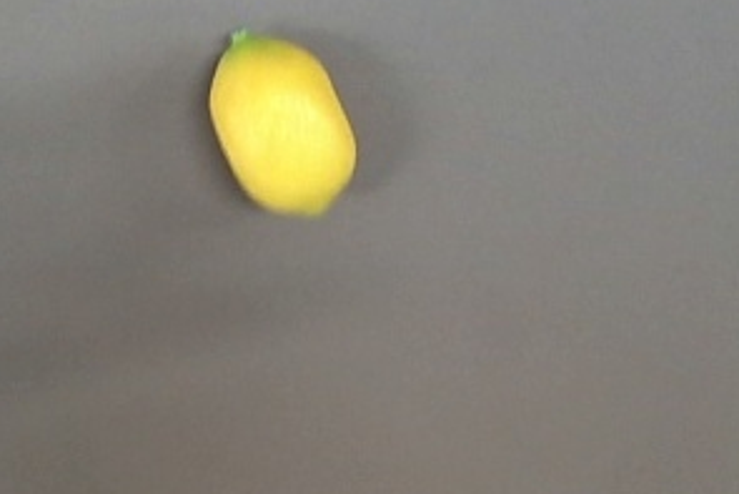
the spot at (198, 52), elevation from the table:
0.000 m
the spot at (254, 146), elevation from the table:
0.046 m
